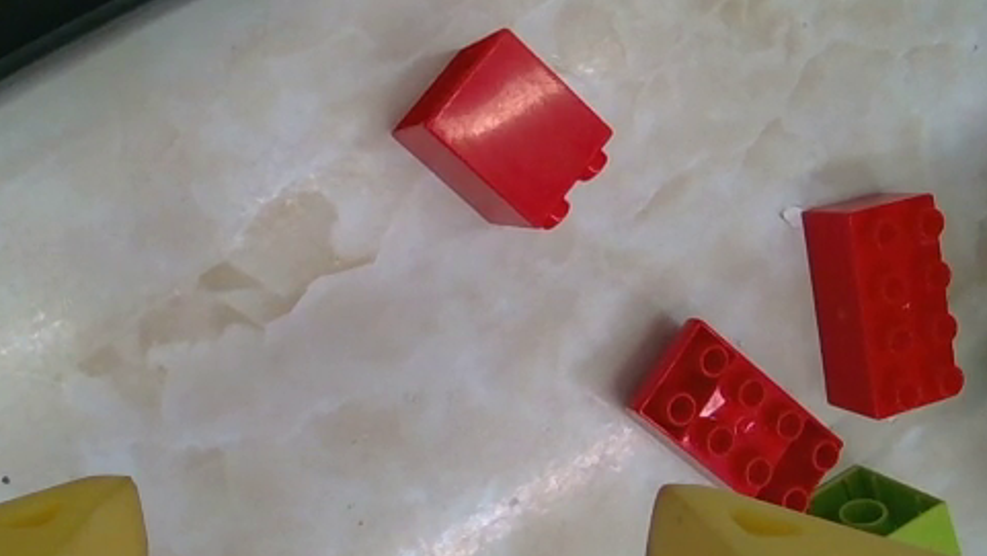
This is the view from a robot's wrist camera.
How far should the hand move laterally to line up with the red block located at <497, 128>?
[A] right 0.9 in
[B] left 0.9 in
A
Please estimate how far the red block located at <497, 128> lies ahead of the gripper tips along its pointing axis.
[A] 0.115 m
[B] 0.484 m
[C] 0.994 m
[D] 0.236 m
A
